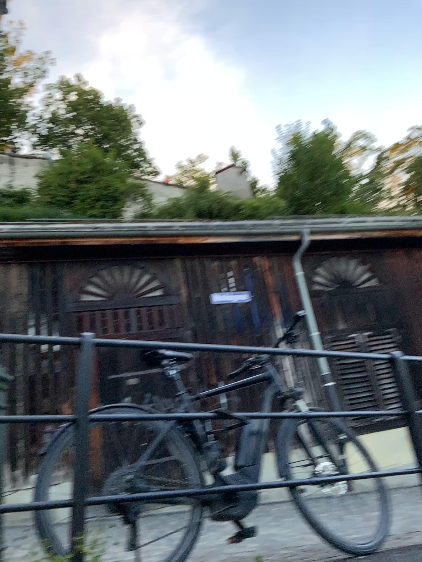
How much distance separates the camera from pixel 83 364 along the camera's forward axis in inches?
76.1

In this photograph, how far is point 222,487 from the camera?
208cm

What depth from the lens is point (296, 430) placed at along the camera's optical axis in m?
2.32

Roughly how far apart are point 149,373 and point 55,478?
0.78 meters

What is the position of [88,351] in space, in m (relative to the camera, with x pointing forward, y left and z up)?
(1.97, 0.51, -0.32)

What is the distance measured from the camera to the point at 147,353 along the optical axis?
2.42 meters

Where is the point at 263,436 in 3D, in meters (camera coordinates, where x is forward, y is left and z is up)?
(2.30, -0.26, -0.80)

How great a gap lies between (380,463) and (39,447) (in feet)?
6.01

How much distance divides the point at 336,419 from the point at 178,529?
0.94 meters

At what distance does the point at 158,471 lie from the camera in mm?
2018

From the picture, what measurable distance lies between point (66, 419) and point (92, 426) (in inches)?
7.0

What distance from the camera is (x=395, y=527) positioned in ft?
8.12

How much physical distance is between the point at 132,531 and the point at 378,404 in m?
1.54

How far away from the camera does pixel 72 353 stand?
1.92m

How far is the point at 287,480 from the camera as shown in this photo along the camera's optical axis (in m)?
2.24

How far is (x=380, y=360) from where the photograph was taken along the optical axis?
2811 mm

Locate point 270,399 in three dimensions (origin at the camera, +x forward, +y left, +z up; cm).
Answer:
(253, -33, -67)
